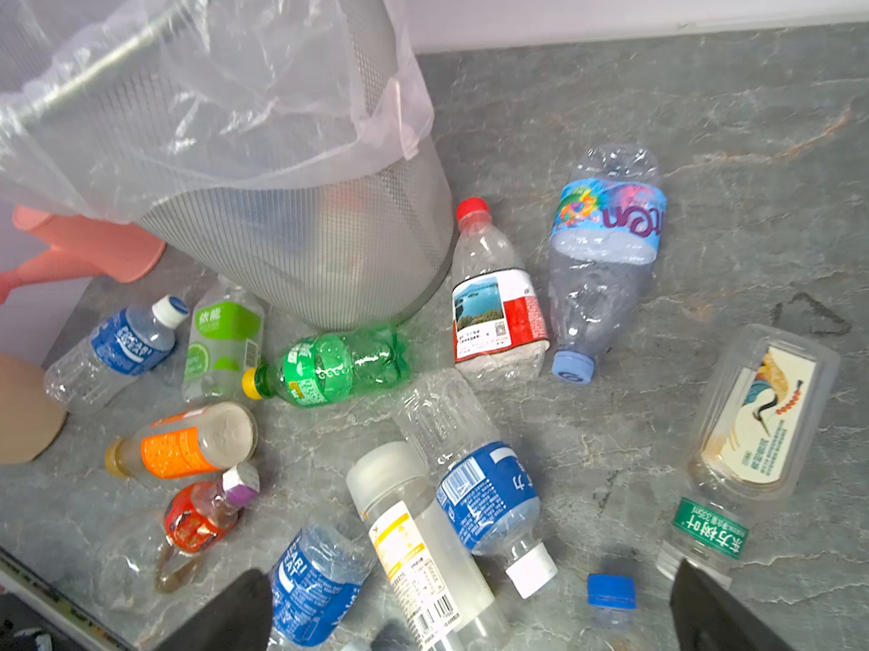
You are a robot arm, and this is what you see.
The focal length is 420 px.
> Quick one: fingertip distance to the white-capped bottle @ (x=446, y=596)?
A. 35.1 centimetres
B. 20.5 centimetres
B.
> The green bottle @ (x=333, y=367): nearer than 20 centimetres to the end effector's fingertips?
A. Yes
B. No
B.
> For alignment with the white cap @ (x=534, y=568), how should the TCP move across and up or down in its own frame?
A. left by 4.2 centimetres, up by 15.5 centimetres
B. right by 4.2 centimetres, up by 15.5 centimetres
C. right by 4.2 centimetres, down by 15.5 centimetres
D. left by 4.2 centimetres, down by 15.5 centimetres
C.
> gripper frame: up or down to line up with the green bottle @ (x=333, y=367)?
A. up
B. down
B.
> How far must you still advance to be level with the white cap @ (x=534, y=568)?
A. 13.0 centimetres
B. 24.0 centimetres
A.
